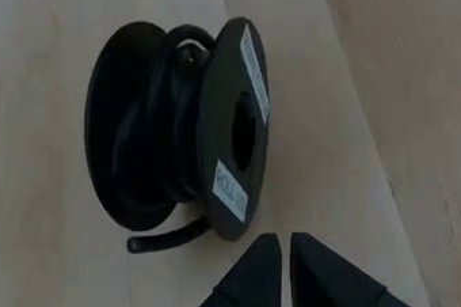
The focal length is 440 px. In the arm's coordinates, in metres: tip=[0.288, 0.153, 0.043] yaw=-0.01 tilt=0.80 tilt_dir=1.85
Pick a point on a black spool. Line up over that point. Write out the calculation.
Black spool: at (179, 132)
Going straight down, the gripper lands at: (310, 279)
Offset right in the picture ~ -0.024 m
Offset up in the picture ~ 0.029 m
Picture right, in the arm's axes = (cos(yaw), sin(yaw)) = (cos(-0.01), sin(-0.01)) = (1.000, -0.010)
Picture up, in the arm's axes = (-sin(yaw), cos(yaw)) = (0.010, 1.000)
Move = offset right * picture right + offset up * picture up = -0.024 * (1.000, -0.010) + 0.029 * (0.010, 1.000) = (-0.024, 0.029) m
Target = tip + move = (0.288, 0.153) + (-0.024, 0.029) = (0.264, 0.182) m
Length of the move = sqrt((-0.024)**2 + 0.029**2) = 0.038 m
Lined up before moving (within 0.02 m)? 0.038 >= 0.02, so no
